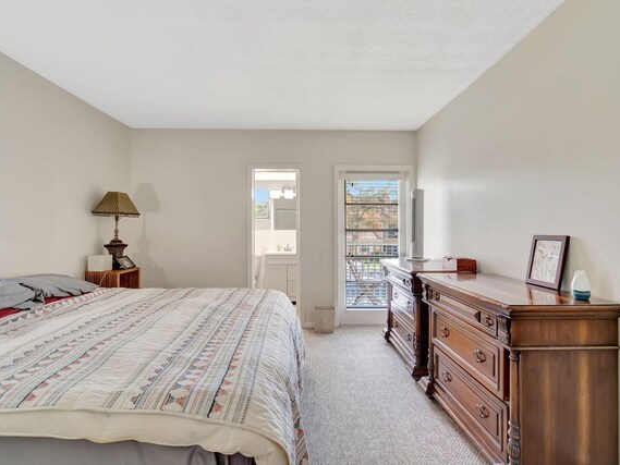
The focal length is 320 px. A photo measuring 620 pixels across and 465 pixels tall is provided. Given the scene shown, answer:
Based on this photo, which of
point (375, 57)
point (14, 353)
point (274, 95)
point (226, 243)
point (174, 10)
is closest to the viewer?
point (14, 353)

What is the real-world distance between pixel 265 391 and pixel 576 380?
143cm

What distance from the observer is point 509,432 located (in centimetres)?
153

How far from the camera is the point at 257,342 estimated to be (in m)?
1.60

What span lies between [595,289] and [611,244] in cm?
24

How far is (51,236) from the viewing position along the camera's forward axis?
283 centimetres

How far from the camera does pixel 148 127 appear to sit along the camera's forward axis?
4.03 m

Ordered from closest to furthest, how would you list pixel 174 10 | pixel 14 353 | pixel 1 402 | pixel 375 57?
pixel 1 402 → pixel 14 353 → pixel 174 10 → pixel 375 57

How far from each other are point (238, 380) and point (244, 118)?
3126 millimetres

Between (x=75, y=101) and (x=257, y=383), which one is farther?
(x=75, y=101)

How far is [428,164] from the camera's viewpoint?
3.74 metres

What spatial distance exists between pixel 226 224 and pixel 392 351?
2.46m

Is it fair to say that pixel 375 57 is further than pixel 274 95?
No

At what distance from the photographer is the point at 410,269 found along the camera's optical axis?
2.77 metres

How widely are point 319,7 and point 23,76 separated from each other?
2.41m

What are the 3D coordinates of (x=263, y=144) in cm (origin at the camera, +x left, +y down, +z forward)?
(60, -113, 410)

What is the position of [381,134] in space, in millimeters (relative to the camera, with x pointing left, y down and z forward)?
(-929, -1265, 4132)

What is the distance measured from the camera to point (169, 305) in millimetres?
2318

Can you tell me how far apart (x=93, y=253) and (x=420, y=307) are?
3.35 metres

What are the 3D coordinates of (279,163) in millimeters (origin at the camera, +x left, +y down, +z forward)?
(387, -874, 4088)

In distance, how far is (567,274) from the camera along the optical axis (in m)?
1.75

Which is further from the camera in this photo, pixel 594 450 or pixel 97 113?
pixel 97 113

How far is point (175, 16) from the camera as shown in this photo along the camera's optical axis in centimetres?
192
